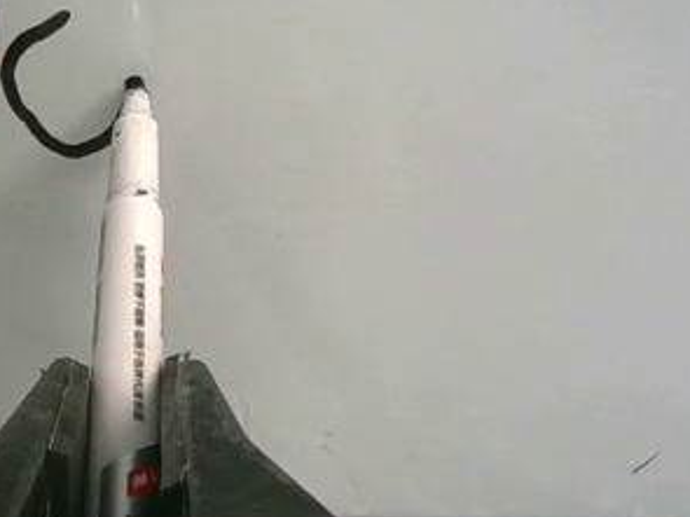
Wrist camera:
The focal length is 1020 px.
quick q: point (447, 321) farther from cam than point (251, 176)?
Yes

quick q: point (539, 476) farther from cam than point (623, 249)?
Yes

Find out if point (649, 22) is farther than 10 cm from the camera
Yes

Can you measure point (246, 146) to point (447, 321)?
7.4 cm

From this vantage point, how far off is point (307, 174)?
20.6 cm

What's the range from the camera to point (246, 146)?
19.8 cm

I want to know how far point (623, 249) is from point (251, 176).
8.8 cm

